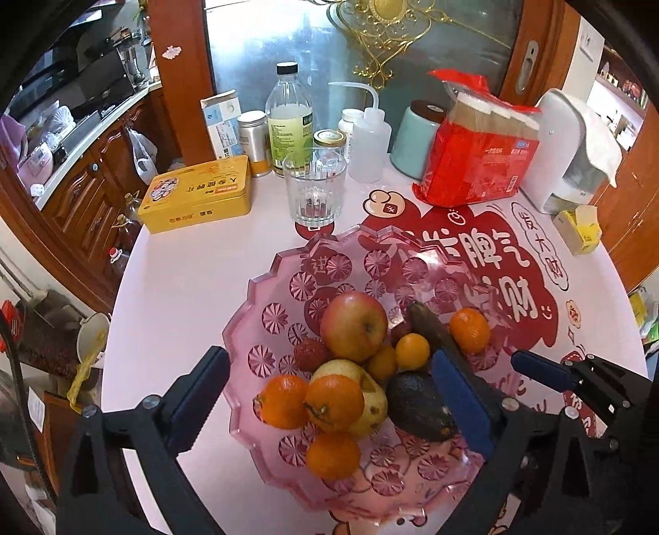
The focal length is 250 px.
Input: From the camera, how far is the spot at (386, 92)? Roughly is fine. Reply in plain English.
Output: The depth of the spot at (386, 92) is 38 centimetres.
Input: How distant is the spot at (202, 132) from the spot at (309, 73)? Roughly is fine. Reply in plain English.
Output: A straight line from the spot at (309, 73) to the spot at (202, 132) would be 22 centimetres long.
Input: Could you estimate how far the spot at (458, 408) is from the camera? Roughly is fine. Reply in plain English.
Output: The distance from the camera to the spot at (458, 408) comes out to 8 centimetres.
